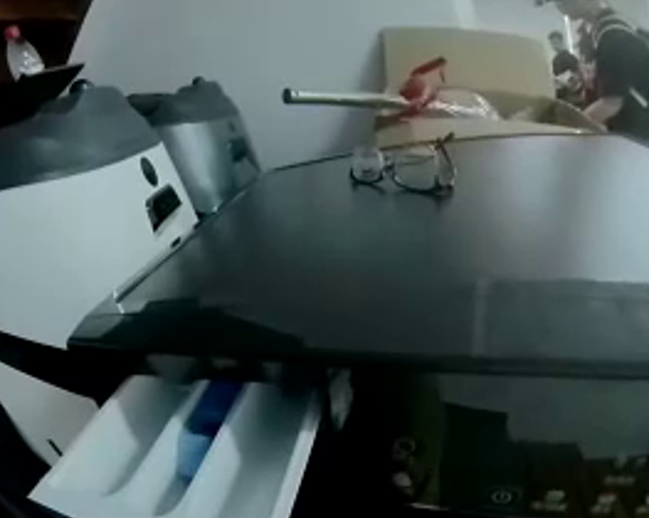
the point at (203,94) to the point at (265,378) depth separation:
95.9 cm
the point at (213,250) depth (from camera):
36.1 cm
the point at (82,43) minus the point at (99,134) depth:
92.1 cm
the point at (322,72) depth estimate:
150.9 cm
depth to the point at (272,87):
153.8 cm
